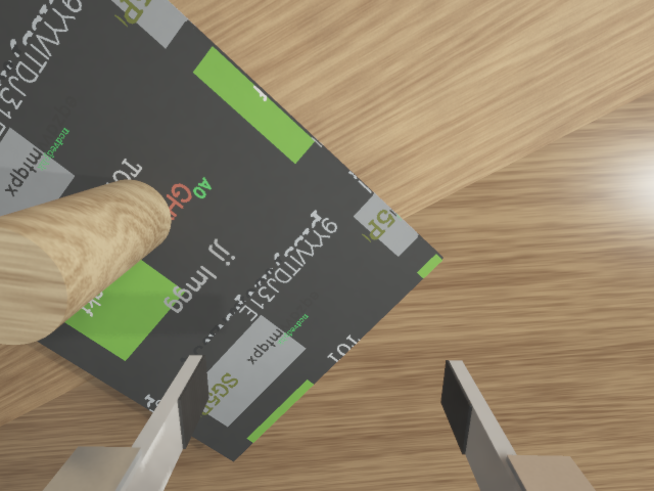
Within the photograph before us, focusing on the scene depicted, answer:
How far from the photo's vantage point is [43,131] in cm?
14.4

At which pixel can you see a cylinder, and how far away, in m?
[73, 253], 0.094 m

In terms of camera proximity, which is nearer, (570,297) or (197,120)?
(197,120)

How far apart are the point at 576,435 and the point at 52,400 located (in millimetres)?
291

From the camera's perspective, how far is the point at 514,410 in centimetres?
21.2

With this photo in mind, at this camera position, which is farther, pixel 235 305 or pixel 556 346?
pixel 556 346

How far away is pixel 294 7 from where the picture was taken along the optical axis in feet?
0.477

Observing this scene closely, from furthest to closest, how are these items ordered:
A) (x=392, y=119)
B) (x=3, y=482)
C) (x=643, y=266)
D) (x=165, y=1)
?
1. (x=3, y=482)
2. (x=643, y=266)
3. (x=392, y=119)
4. (x=165, y=1)

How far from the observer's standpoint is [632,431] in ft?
0.722

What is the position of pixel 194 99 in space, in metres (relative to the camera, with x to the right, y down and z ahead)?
(-0.050, -0.055, 0.143)

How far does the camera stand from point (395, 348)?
195 mm

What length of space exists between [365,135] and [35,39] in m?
0.126

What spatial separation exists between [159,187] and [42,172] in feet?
0.148

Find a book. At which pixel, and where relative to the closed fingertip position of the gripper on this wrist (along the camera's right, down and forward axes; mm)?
(232, 192), offset (-38, -67, 27)

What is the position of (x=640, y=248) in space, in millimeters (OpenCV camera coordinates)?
(153, 1, 184)

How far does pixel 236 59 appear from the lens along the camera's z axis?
0.493 ft

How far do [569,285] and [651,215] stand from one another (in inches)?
1.91

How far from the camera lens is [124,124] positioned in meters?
0.144

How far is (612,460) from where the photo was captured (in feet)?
0.744
